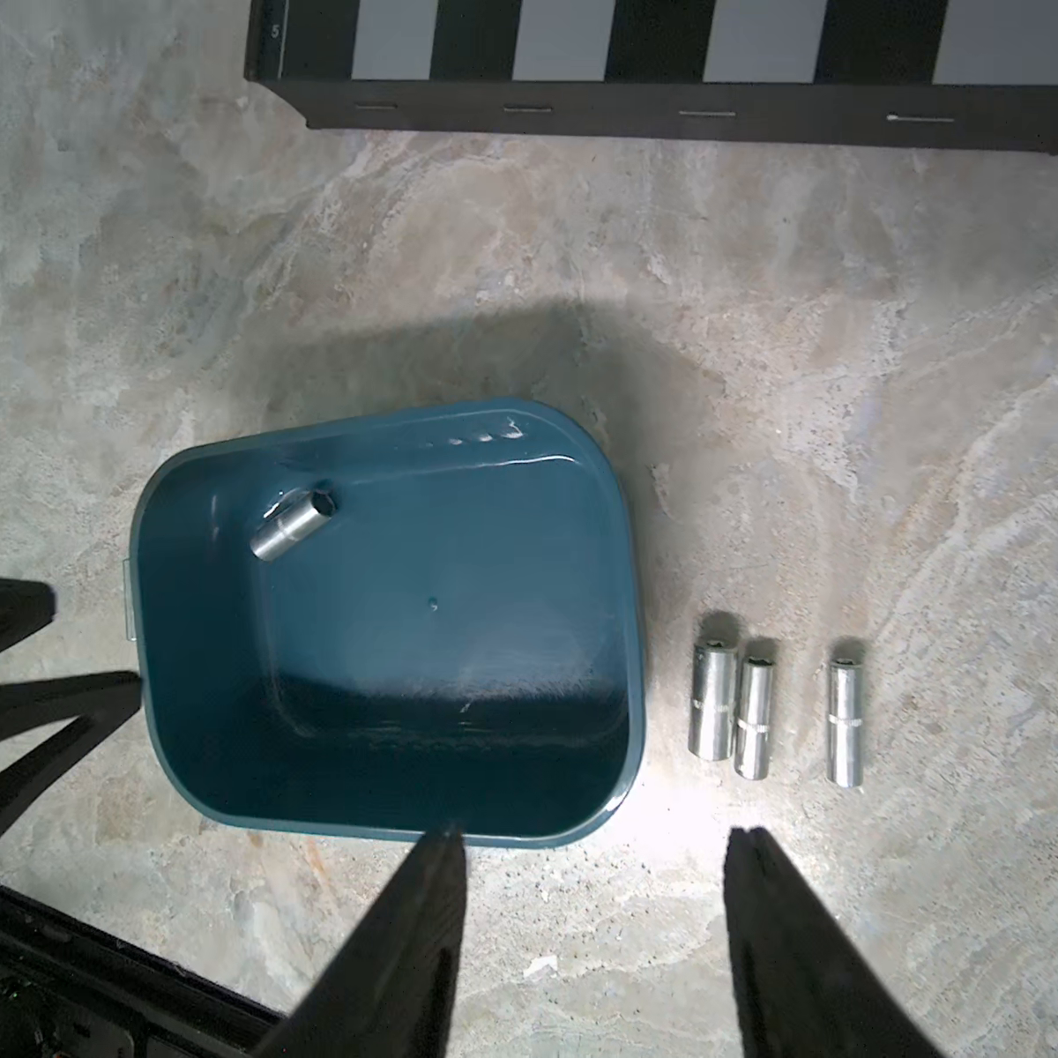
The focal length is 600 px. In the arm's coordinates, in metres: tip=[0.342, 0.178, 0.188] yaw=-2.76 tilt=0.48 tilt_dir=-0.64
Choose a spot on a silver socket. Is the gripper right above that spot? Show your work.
Silver socket: at (714, 659)
Spot straight below the gripper: (693, 618)
Offset right in the picture: about 0.010 m
Offset up in the picture: about -0.012 m
Picture right, in the arm's axes = (cos(yaw), sin(yaw)) = (cos(-2.76), sin(-2.76)) = (-0.928, -0.372)
Picture up, in the arm's axes = (-sin(yaw), cos(yaw)) = (0.372, -0.928)
Move = offset right * picture right + offset up * picture up = 0.010 * (-0.928, -0.372) + (-0.012) * (0.372, -0.928) = (-0.014, 0.007) m
New position = tip + move = (0.342, 0.178) + (-0.014, 0.007) = (0.328, 0.185) m
Length of the move = sqrt((-0.014)^2 + 0.007^2) = 0.016 m
Lined up (within 0.02 m)? 0.016 < 0.02, so yes
